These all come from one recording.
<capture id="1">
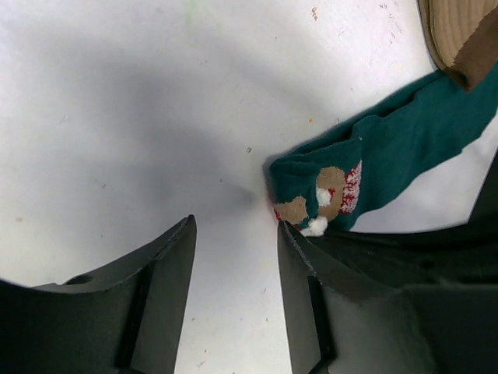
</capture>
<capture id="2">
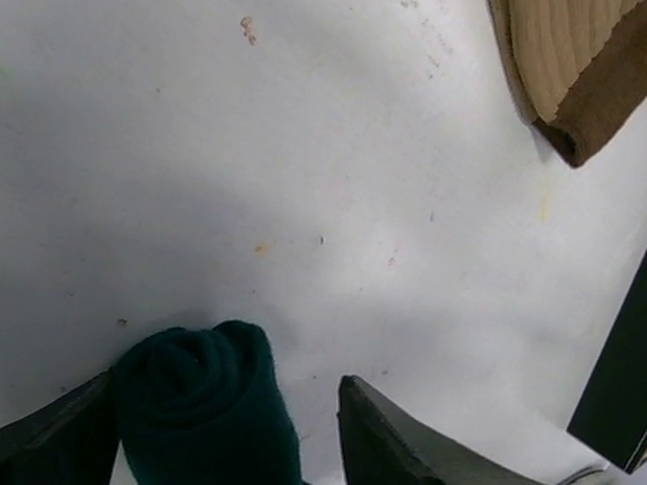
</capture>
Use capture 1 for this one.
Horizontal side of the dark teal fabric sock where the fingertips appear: left
